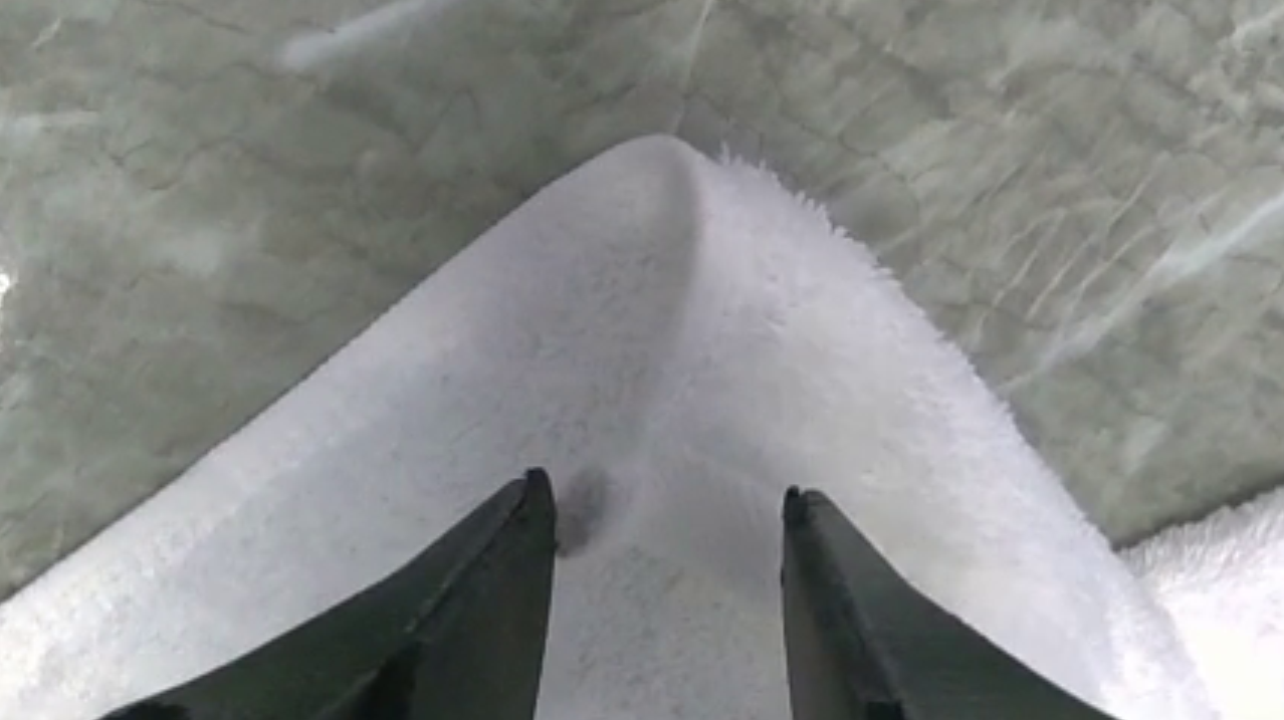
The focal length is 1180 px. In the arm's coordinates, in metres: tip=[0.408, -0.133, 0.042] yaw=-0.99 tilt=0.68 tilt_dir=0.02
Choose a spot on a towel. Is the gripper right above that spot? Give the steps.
Towel: at (664, 332)
Where the gripper would land: (602, 443)
Error right in the image: about 0.009 m
Error up in the image: about 0.016 m
Image right, in the arm's axes = (cos(yaw), sin(yaw)) = (cos(-0.99), sin(-0.99)) = (0.549, -0.836)
Image up, in the arm's axes = (-sin(yaw), cos(yaw)) = (0.836, 0.549)
Move = error right * image right + error up * image up = 0.009 * (0.549, -0.836) + 0.016 * (0.836, 0.549) = (0.018, 0.001) m
New position = tip + move = (0.408, -0.133) + (0.018, 0.001) = (0.426, -0.132) m
Length of the move = sqrt(0.018^2 + 0.001^2) = 0.018 m
Lined up (within 0.02 m)? 0.018 < 0.02, so yes
